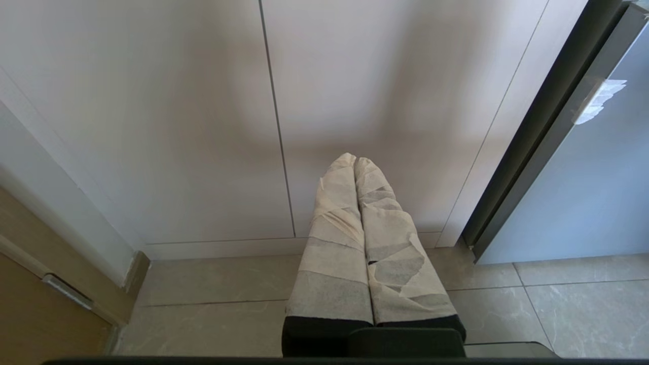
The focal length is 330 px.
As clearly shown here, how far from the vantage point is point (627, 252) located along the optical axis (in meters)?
1.08

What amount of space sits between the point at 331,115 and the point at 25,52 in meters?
0.52

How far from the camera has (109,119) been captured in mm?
654

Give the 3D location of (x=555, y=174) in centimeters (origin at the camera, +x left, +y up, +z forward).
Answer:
(-51.2, 2.1, 74.2)

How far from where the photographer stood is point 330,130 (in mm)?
715

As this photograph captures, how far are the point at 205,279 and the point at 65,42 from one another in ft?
2.44

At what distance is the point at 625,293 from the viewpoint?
1.02 meters

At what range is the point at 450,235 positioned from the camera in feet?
3.57

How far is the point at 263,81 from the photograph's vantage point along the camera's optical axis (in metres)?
0.61

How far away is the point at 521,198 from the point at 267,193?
62.6 cm

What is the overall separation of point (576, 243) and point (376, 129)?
0.76 metres

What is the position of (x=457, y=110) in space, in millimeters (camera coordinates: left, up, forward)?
(-274, 153, 697)

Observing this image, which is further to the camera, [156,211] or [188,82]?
[156,211]

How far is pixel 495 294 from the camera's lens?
1023 millimetres

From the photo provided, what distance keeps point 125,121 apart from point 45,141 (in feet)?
0.58

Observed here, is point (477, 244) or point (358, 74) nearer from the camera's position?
point (358, 74)

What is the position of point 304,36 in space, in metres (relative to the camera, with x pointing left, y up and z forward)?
(0.035, 0.245, 0.557)

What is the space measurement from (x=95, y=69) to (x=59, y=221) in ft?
1.19

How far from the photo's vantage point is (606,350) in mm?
921

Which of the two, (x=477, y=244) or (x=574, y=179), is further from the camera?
(x=477, y=244)

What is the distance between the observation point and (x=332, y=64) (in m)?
0.60
